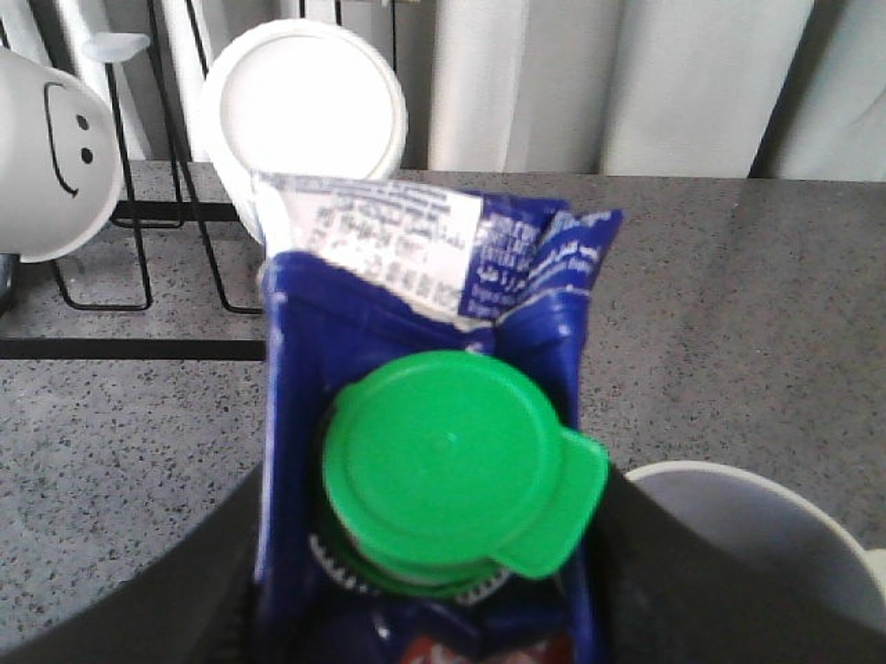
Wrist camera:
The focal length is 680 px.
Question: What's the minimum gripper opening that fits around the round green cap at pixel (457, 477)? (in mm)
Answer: The round green cap at pixel (457, 477) measures 33 mm across.

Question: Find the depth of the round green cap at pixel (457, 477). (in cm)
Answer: The distance from the camera to the round green cap at pixel (457, 477) is 7.7 cm.

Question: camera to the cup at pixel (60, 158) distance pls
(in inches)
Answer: In camera coordinates, the cup at pixel (60, 158) has a depth of 10.7 in.

